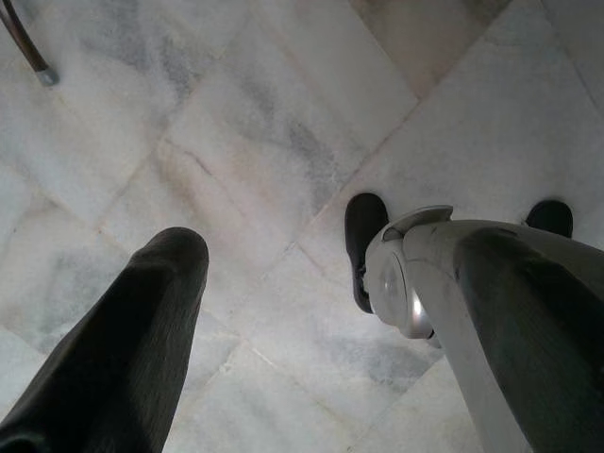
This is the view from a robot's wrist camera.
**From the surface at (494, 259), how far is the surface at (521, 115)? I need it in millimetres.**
563 mm

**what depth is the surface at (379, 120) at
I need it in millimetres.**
563 mm

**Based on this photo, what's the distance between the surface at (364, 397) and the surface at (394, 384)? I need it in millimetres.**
54 mm

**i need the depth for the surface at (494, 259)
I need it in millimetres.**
87 mm

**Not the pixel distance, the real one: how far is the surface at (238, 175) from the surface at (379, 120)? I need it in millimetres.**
227 mm

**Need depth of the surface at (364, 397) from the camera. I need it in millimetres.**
622 mm

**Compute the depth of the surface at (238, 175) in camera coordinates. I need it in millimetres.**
584 mm

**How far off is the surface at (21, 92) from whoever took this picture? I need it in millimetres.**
576 mm

